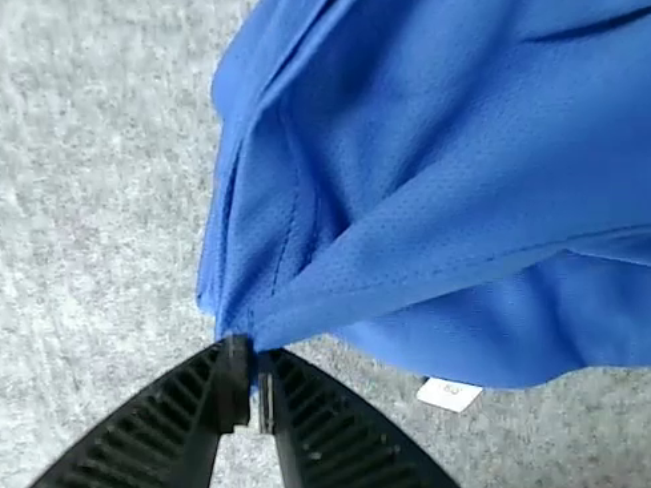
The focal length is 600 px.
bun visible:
NO
